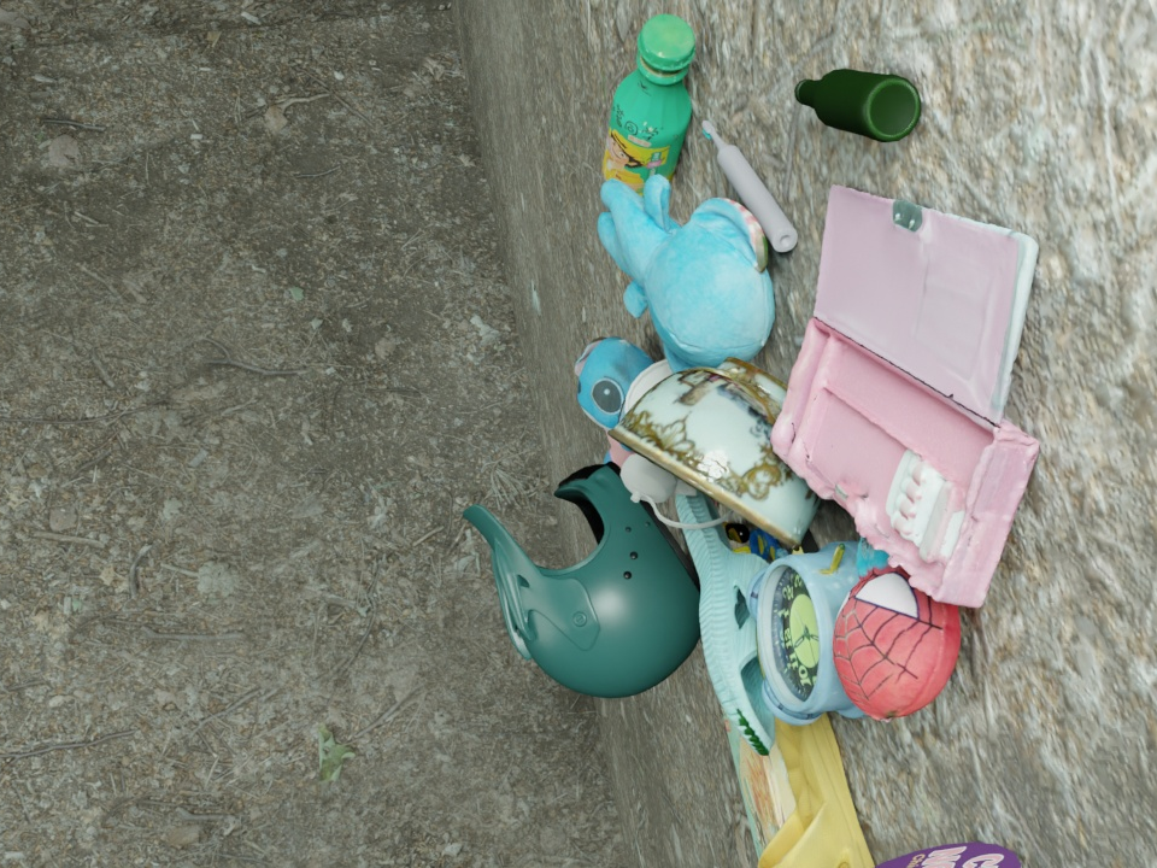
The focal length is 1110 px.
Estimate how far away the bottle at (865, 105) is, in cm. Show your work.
Opposite edges: (797, 84), (919, 120)
Real size across the view ≈ 6.9 cm
Size in pixels = √((919 - 797)² + (120 - 84)²) = 127 px
Distance from the camera = focal length × real size / size in pixels = 1110 × 6.9 / 127 = 60.3 cm
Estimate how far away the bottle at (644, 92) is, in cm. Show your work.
Opposite edges: (667, 13), (637, 191)
Real size across the view ≈ 15.5 cm
Size in pixels = √((667 - 637)² + (191 - 13)²) = 181 px
Distance from the camera = focal length × real size / size in pixels = 1110 × 15.5 / 181 = 95.1 cm
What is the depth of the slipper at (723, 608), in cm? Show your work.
Opposite edges: (708, 499), (755, 752)
Real size across the view ≈ 21.2 cm
Size in pixels = √((755 - 708)² + (752 - 499)²) = 257 px
Distance from the camera = focal length × real size / size in pixels = 1110 × 21.2 / 257 = 91.6 cm
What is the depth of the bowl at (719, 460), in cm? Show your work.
Opposite edges: (632, 403), (814, 517)
Real size across the view ≈ 15.1 cm
Size in pixels = √((814 - 632)² + (517 - 403)²) = 215 px
Distance from the camera = focal length × real size / size in pixels = 1110 × 15.1 / 215 = 78.0 cm
